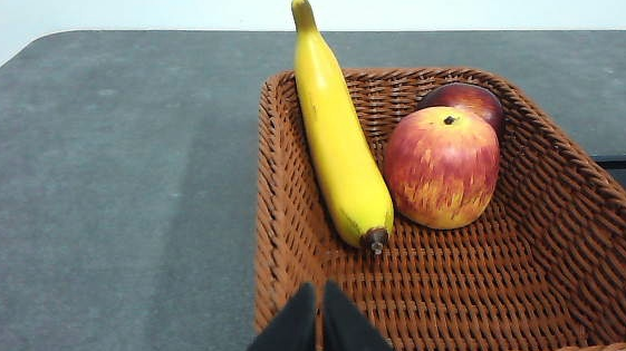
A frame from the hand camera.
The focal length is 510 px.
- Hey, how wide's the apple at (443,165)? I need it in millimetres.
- Around 67 mm.
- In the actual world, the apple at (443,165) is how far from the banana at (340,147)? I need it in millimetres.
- Around 67 mm.
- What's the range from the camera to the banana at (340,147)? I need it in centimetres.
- Around 32.2 cm.
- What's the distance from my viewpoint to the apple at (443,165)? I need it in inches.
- Around 11.4 in.
